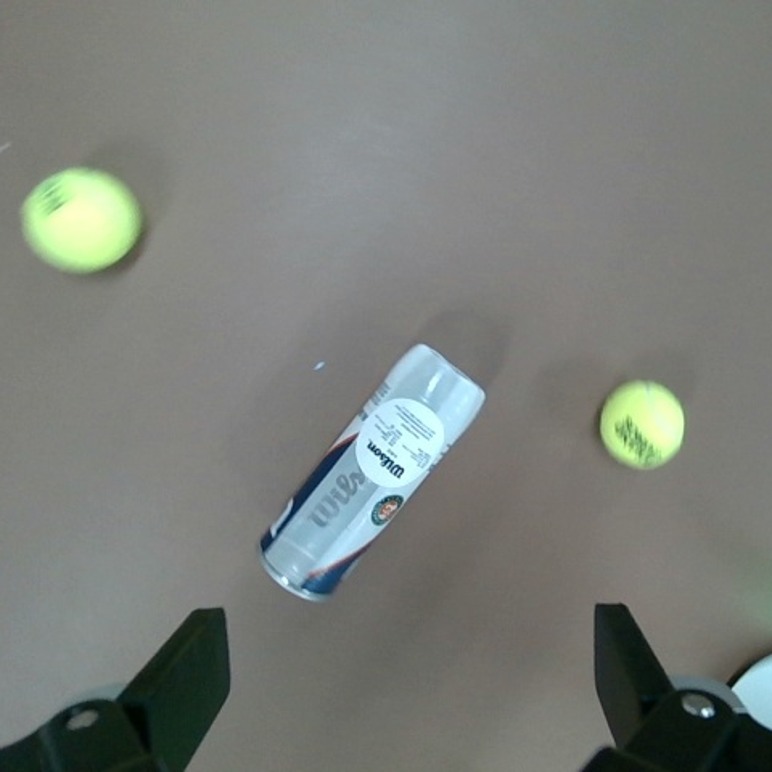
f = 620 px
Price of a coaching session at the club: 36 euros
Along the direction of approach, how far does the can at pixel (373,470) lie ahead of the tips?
Approximately 30.3 cm.
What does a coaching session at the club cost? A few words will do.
36 euros
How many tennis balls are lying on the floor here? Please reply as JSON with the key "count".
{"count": 2}
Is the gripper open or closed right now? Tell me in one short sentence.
The gripper is open.
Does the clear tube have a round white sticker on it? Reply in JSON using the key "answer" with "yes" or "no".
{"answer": "yes"}
